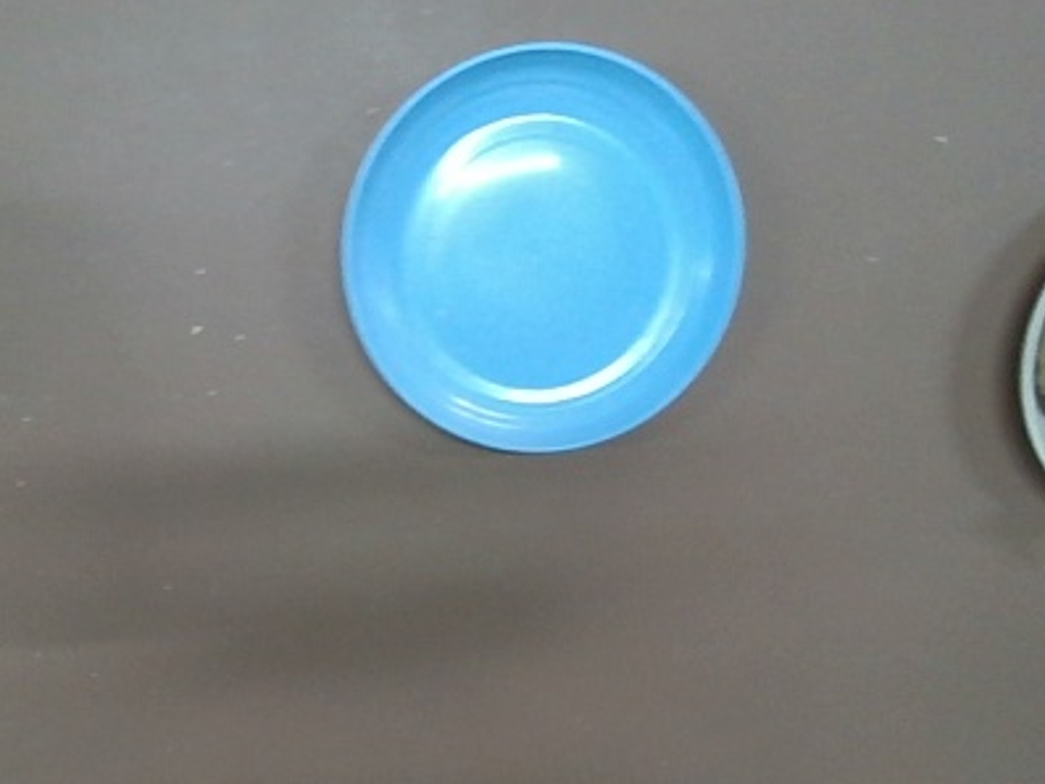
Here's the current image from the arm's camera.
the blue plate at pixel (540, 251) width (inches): 8
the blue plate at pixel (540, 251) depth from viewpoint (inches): 21
